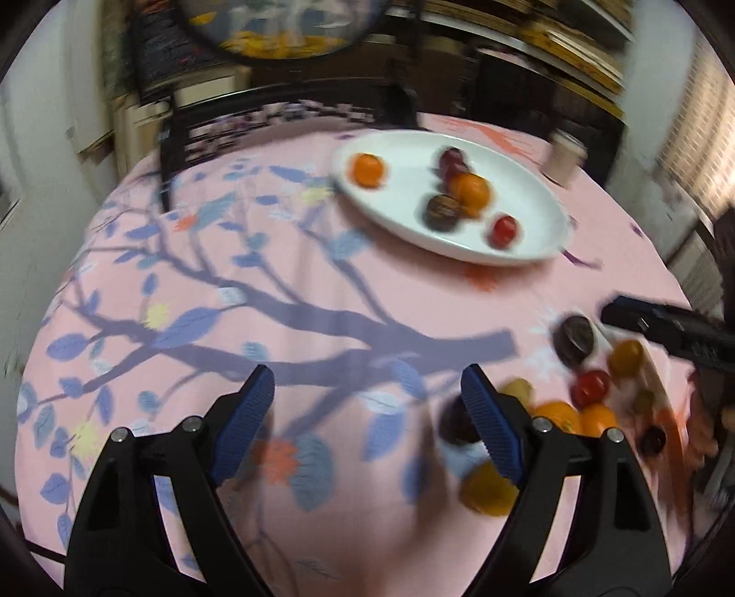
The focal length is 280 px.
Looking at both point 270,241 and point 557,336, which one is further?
point 270,241

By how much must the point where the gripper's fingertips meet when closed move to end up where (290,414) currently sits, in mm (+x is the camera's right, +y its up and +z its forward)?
(-42, -33, 11)

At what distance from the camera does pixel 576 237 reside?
285mm

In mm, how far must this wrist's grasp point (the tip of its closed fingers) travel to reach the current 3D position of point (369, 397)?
32

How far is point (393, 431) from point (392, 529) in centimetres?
5.7

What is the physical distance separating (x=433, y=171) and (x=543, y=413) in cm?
29.2

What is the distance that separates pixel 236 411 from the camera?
80 millimetres

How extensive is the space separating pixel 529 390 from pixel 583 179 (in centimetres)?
55.5

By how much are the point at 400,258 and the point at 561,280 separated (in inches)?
6.55

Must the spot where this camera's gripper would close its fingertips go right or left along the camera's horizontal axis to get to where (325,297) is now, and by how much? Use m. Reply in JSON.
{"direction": "left", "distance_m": 0.029}

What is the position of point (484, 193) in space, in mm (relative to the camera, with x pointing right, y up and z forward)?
(110, 91, 237)

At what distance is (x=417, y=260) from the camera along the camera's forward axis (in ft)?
0.731

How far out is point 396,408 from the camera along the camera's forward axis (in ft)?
0.489

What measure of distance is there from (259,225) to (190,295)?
88 mm

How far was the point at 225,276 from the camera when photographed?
7.76 inches

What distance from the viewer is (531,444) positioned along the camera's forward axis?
0.216 ft

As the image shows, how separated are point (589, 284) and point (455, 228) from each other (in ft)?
0.554

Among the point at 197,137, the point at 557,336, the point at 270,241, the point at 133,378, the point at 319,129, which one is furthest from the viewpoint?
the point at 319,129

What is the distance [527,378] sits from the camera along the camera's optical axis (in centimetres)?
16.7

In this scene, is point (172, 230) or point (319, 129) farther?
point (319, 129)

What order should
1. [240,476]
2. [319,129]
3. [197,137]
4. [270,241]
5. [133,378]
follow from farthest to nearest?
1. [319,129]
2. [197,137]
3. [270,241]
4. [133,378]
5. [240,476]

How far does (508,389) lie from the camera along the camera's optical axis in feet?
0.471

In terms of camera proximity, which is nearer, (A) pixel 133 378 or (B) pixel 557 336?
(A) pixel 133 378

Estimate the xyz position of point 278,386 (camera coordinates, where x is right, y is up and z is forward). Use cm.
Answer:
(-5.1, -5.5, 15.1)

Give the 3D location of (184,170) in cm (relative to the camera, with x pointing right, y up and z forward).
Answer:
(-24.2, 16.0, 29.3)

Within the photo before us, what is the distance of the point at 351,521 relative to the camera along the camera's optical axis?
10.7 cm

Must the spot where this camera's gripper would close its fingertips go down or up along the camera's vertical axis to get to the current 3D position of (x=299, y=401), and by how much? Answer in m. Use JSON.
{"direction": "down", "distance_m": 0.027}
